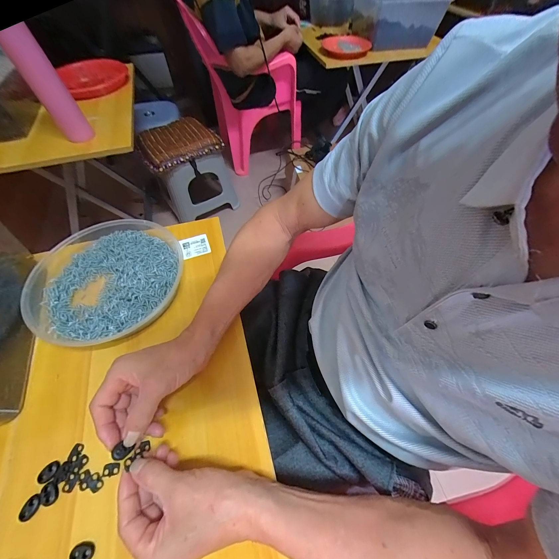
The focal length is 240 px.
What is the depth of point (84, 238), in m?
0.372
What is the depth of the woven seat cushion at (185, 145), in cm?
98.1
